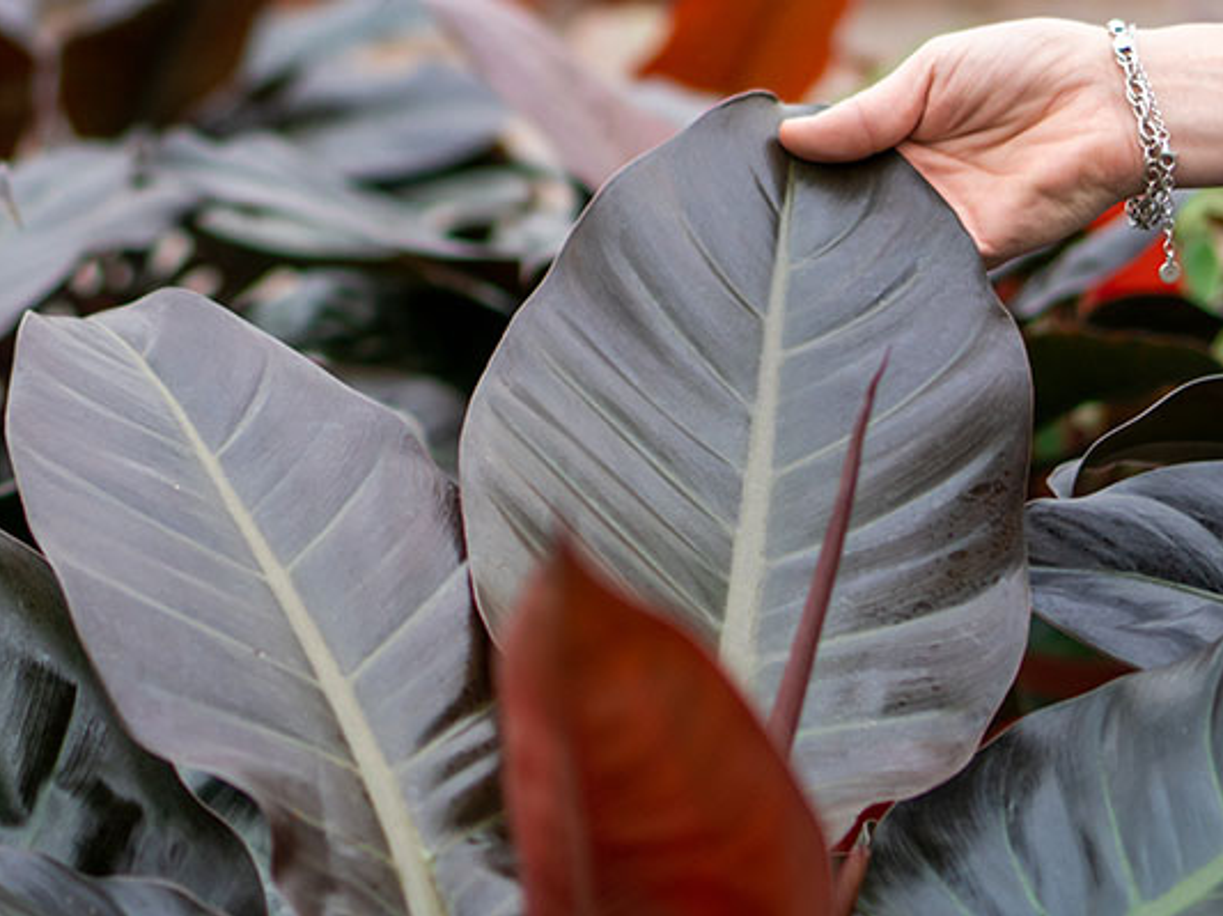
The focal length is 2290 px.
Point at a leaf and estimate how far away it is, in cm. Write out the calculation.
Position in the image: (758, 425)
Endpoints: (618, 180), (962, 756)
Apparent size = sqrt((962 - 618)^2 + (756 - 180)^2) = 671 px
Actual size ≈ 19.0 cm
Distance from the camera = focal length * actual size / apparent size = 2290 * 19.0 / 671 = 64.8 cm
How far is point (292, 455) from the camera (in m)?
0.657
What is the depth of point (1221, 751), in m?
0.591
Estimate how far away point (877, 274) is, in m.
0.659
